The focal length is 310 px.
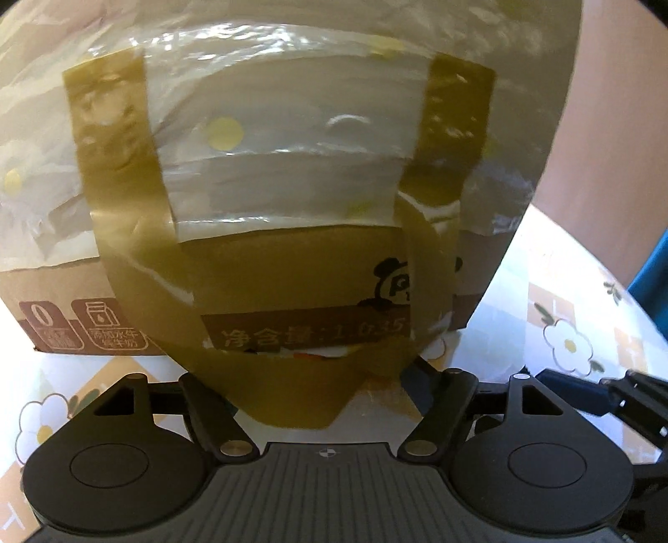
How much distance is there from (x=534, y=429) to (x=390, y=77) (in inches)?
3.85

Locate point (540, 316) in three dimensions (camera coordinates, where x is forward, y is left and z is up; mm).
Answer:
(250, -207, -35)

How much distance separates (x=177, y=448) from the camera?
56 millimetres

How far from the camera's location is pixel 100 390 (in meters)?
0.15

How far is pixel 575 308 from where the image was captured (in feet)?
0.87

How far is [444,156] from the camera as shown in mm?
92

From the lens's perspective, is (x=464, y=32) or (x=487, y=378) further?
(x=487, y=378)

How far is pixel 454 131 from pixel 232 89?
6.8cm

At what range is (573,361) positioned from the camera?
0.698 ft

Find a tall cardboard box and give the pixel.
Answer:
(292, 275)

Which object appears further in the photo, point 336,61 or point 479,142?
point 479,142

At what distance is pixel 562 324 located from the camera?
0.807 ft

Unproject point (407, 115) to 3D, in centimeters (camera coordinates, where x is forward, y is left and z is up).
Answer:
(8.0, -2.3, 4.8)

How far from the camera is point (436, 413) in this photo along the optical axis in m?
0.07

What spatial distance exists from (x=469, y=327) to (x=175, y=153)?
0.24 metres

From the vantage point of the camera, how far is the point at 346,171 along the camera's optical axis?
0.296 feet

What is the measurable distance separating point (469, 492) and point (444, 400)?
0.04 m

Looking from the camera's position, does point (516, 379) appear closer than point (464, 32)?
No
